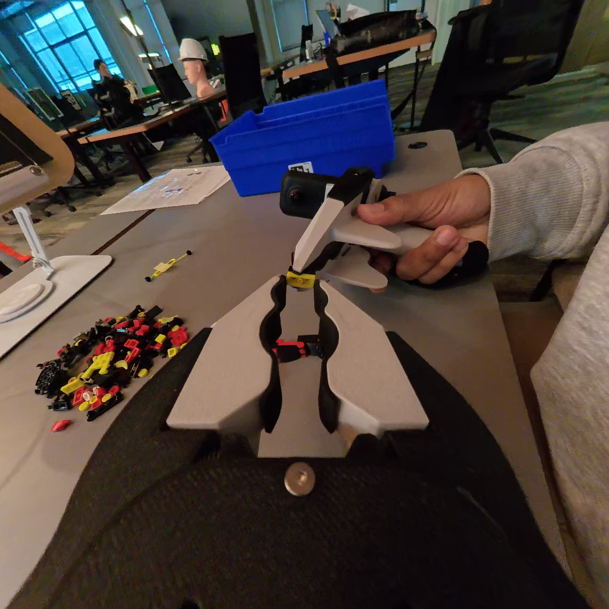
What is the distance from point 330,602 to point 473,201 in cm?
24.6

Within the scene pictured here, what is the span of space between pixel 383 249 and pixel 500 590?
0.667 ft

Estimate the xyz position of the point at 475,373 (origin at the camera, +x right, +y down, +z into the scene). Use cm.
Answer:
(12.0, 4.8, 17.9)

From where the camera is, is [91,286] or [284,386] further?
[91,286]

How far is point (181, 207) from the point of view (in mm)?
521

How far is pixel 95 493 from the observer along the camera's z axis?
5.1 centimetres

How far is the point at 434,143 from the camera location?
482mm

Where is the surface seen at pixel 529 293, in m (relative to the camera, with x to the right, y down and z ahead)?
(0.932, -0.047, 1.059)

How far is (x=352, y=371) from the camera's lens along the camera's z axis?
0.08 m

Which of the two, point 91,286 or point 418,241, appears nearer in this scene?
point 418,241

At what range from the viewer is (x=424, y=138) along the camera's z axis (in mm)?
508

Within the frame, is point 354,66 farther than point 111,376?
Yes

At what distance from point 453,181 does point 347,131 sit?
0.23m

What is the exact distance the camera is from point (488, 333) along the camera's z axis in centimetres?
19.8

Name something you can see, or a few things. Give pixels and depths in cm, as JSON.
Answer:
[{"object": "grey worktop", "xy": [230, 237], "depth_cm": 39.1}, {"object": "blue plastic bin", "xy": [306, 138], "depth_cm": 39.3}, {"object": "white helmet", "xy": [192, 49], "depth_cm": 218.3}, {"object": "white paper sheet", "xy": [171, 189], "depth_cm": 61.7}]

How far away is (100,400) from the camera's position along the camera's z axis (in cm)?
22.6

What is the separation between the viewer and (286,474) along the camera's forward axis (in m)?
0.05

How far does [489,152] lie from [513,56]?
0.53 meters
